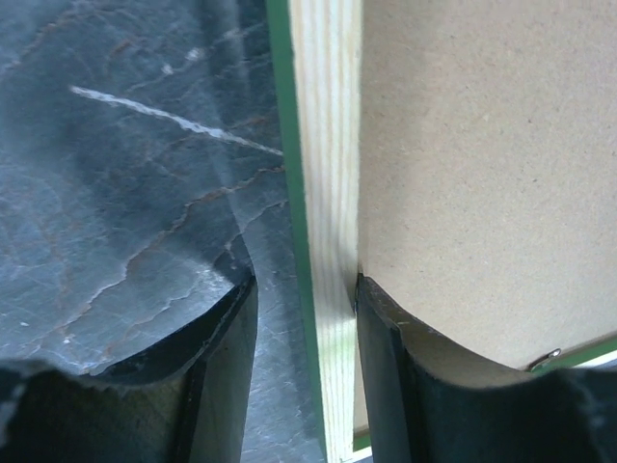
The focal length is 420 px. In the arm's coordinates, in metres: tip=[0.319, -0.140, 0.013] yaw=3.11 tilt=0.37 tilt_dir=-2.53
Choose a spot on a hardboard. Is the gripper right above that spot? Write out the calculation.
Hardboard: at (535, 227)
Where the gripper would land: (305, 283)
Offset right in the picture: about 0.104 m
Offset up in the picture: about -0.001 m
Picture right, in the arm's axes = (cos(yaw), sin(yaw)) = (cos(3.11), sin(3.11)) = (-1.000, 0.032)
Picture up, in the arm's axes = (-sin(yaw), cos(yaw)) = (-0.032, -1.000)
Move = offset right * picture right + offset up * picture up = 0.104 * (-1.000, 0.032) + (-0.001) * (-0.032, -1.000) = (-0.104, 0.004) m
Target = tip + move = (0.319, -0.140) + (-0.104, 0.004) = (0.215, -0.136) m
Distance to move = sqrt((-0.104)^2 + 0.004^2) = 0.104 m
Lined up (within 0.02 m)? 0.104 >= 0.02, so no
